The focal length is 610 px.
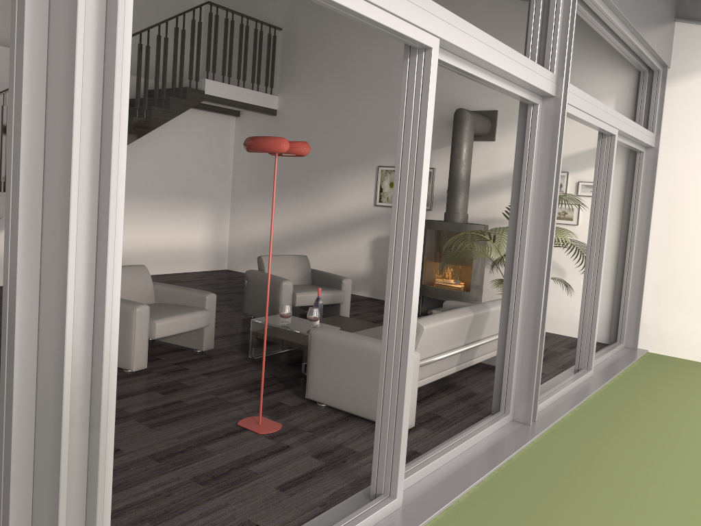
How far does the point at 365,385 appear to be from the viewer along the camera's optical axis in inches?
156

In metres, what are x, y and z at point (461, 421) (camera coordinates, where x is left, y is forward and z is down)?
(-0.76, 4.15, 1.24)

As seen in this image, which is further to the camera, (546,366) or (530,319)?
(546,366)

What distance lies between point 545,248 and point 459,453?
4.74 ft

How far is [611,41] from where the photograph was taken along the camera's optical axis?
5.45m

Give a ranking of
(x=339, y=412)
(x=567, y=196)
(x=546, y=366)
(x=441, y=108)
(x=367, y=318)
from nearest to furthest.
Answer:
1. (x=339, y=412)
2. (x=546, y=366)
3. (x=567, y=196)
4. (x=367, y=318)
5. (x=441, y=108)

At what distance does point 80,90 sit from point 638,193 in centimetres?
638

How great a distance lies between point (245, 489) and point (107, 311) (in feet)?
6.03

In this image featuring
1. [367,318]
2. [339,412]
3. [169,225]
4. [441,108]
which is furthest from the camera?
[169,225]

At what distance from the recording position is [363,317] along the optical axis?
7.43 m

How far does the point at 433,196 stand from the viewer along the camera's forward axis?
325 inches

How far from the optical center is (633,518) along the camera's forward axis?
299 cm

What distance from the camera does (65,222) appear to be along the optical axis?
1417mm

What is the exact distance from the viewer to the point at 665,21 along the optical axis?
606 centimetres

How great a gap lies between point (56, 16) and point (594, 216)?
16.1ft

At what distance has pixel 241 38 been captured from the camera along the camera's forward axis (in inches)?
364

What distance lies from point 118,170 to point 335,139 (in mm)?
7835

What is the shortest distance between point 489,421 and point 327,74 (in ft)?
21.8

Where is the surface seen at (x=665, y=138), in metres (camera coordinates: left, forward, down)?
(-3.39, 6.53, -1.08)

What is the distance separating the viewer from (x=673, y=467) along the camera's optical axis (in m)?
3.64

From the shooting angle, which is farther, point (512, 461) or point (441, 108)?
point (441, 108)

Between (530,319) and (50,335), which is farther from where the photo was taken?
(530,319)

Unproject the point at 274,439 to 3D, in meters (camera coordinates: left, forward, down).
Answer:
(0.45, 3.63, 1.20)
